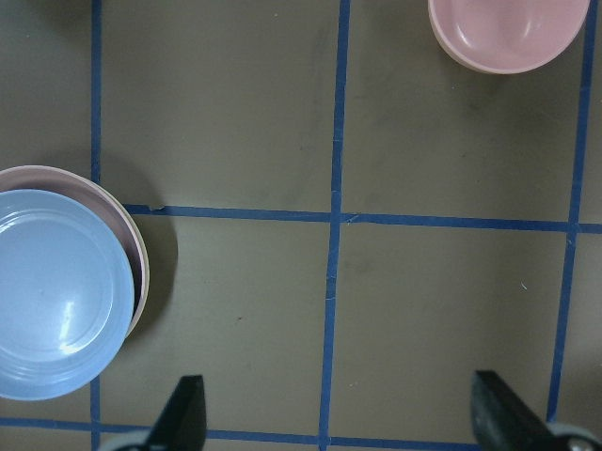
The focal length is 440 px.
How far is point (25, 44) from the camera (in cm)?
43.7
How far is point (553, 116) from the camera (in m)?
0.429
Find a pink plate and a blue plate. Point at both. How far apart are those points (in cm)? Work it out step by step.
Pink plate: at (494, 37), depth: about 41.7 cm
Blue plate: at (66, 272), depth: about 45.4 cm
Gap in the image plane: about 48.6 cm
Depth gap = 45.4 - 41.7 = 3.7 cm
Straight-line distance = sqrt(gap in the image plane^2 + depth gap^2) = sqrt(48.6^2 + 3.7^2) = 48.7 cm
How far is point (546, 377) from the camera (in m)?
0.452
